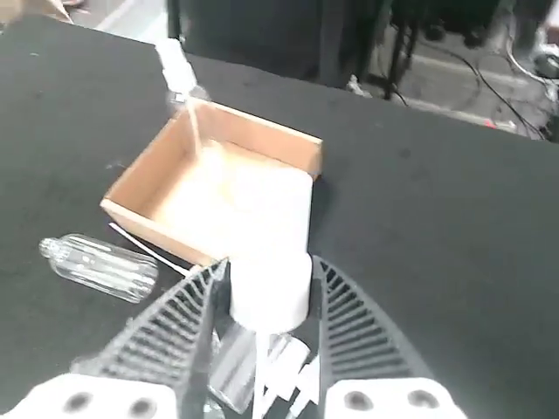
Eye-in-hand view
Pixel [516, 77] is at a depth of 122.9 cm.
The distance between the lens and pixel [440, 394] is 7.6 cm.
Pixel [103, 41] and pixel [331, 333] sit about 55.3 cm from each other.
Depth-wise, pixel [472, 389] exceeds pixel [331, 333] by 19.2 cm.
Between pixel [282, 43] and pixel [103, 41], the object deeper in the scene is pixel [282, 43].
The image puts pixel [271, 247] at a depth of 11.3 cm.
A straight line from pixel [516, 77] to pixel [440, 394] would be 142.6 cm long.
